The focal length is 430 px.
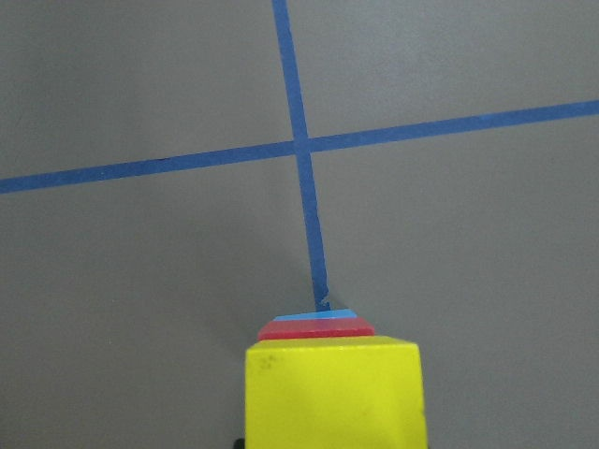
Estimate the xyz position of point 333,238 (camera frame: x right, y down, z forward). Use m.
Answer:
(0.023, 0.008, 0.286)

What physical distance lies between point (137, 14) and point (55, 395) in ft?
0.867

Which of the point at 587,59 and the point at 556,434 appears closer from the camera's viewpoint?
the point at 556,434

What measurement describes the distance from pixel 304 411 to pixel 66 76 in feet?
0.936

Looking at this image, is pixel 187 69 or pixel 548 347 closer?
pixel 548 347

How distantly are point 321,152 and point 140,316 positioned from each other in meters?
0.161

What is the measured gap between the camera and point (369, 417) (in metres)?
0.137

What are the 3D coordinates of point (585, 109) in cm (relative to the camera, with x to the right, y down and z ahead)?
(19.2, -7.8, 29.1)

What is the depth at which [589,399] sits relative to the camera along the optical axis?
0.270m

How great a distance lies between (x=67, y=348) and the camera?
283 mm

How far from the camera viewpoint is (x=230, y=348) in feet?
0.918

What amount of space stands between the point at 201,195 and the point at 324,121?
0.097 metres

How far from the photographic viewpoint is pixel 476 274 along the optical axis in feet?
0.921

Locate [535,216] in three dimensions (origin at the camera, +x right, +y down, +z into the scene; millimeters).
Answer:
(155, -6, 284)

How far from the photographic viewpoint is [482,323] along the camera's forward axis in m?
0.277

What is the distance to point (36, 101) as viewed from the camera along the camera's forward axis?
302 millimetres

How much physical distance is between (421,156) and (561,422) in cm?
18.9

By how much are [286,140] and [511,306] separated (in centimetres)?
18.2

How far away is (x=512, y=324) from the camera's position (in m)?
0.277

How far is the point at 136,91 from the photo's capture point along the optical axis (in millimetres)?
301
